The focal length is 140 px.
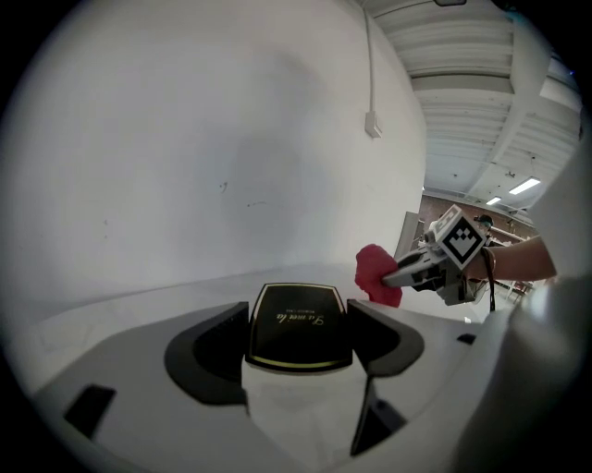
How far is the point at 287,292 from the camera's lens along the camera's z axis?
102mm

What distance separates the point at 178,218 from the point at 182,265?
0.10 metres

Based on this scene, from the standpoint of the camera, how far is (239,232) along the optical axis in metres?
0.29

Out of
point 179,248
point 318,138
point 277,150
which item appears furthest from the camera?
point 318,138

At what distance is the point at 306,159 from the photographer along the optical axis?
0.33m

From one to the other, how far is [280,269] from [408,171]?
1.15 metres

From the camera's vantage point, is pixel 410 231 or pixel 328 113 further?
pixel 410 231

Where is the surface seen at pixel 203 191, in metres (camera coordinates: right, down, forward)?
(-0.171, -0.084, 0.222)

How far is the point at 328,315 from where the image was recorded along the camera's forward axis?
0.09 metres

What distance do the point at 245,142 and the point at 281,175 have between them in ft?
0.34

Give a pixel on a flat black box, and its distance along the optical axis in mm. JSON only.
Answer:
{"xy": [298, 323], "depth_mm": 86}

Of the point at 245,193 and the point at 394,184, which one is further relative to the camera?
the point at 394,184

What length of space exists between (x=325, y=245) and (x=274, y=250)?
7.58 inches

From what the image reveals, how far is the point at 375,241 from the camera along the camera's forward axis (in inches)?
28.95

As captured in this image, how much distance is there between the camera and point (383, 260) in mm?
249

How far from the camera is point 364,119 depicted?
39.8 centimetres

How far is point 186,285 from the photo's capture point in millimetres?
245

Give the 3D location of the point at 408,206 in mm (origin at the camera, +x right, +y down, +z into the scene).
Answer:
(995, -277, 1043)
